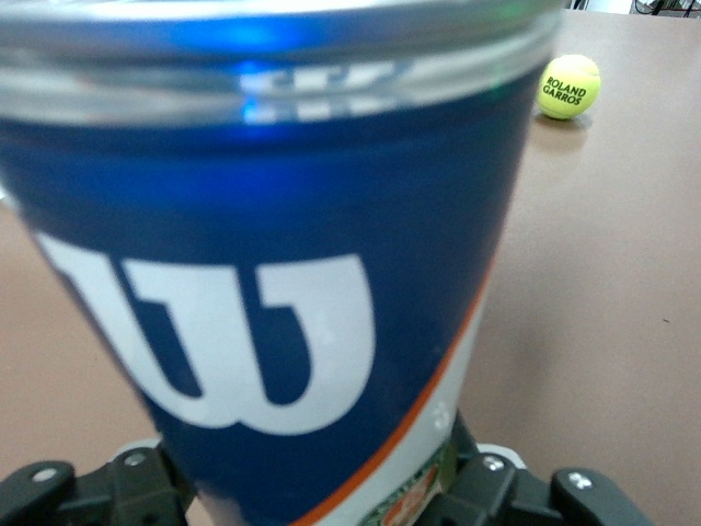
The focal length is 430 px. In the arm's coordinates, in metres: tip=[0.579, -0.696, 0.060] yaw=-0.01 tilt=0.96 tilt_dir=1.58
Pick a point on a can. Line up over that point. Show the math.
Can: at (275, 329)
Going straight down, the gripper lands at: (327, 428)
Gap right in the picture ~ -0.002 m
Gap up in the picture ~ -0.029 m (measured parallel to the ground, though from here the point appears above the landing spot)
Picture right, in the arm's axes = (cos(yaw), sin(yaw)) = (cos(-0.01), sin(-0.01)) = (1.000, -0.010)
Picture up, in the arm's axes = (-sin(yaw), cos(yaw)) = (0.010, 1.000)
Move = gap right * picture right + gap up * picture up = -0.002 * (1.000, -0.010) + (-0.029) * (0.010, 1.000) = (-0.002, -0.029) m
New position = tip + move = (0.579, -0.696) + (-0.002, -0.029) = (0.577, -0.725) m
Length of the move = sqrt((-0.002)**2 + (-0.029)**2) = 0.029 m
Lined up before moving (within 0.02 m)? 0.029 >= 0.02, so no
